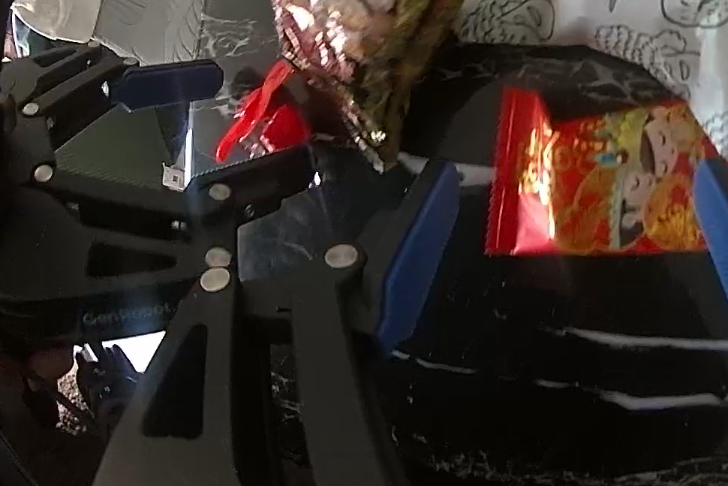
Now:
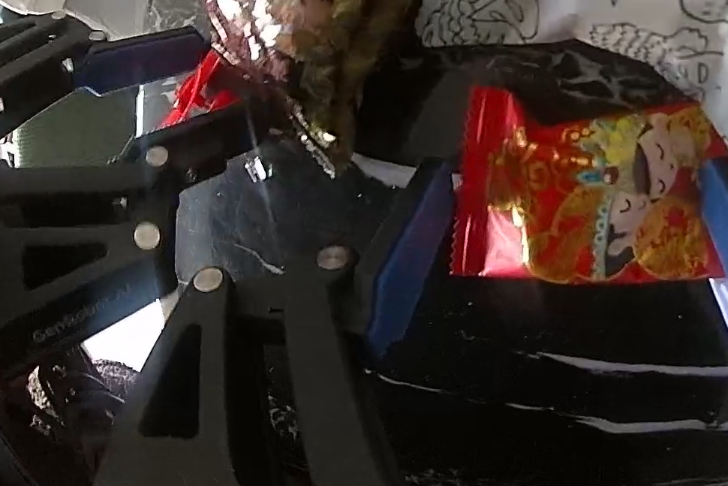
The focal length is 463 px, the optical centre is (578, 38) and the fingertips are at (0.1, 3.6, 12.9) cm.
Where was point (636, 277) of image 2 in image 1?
[646, 248]
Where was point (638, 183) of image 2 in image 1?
[644, 164]
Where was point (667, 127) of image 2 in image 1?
[667, 118]
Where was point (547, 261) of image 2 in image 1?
[570, 234]
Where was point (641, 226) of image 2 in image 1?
[649, 202]
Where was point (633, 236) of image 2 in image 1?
[642, 211]
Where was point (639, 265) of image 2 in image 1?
[648, 237]
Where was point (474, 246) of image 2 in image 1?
[506, 226]
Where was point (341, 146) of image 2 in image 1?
[389, 146]
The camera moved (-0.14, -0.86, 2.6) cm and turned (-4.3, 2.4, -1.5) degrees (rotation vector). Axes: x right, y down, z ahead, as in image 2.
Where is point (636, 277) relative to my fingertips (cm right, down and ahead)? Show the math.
Match in image 1: (646, 248)
Lens distortion: too large to triangulate
Depth ≈ 11.2 cm
Right of the camera ≈ 1.5 cm
Down from the camera ≈ 6.4 cm
Offset = (right, down, depth) - fingertips = (1.5, 6.4, 11.2) - (0.1, 3.6, 12.9) = (1.4, 2.8, -1.7) cm
Is that point where the fingertips would close? no
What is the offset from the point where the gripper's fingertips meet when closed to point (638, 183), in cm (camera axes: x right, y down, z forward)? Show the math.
Match in image 1: (644, 164)
Lens distortion: small
Corrected for the turn = (644, 164) rotated by (4.3, -2.4, 1.5) degrees = (621, 128)
Parallax in y = 128 - 183 = -55 px
Pixels from centre = 128 - 38 = 90 px
Depth = (focal length · move down - pixels from centre · move ahead) / parallax = (463 · (-0.86) - 90 · 2.6) / (-55) = (-398.18 - 234) / (-55) = -632.18 / (-55) = 11.5 cm
Right of the camera ≈ 1.5 cm
Down from the camera ≈ 3.8 cm
Offset = (right, down, depth) - fingertips = (1.5, 3.8, 11.5) - (0.1, 3.6, 12.9) = (1.4, 0.2, -1.4) cm
Is that point where the fingertips would close? yes
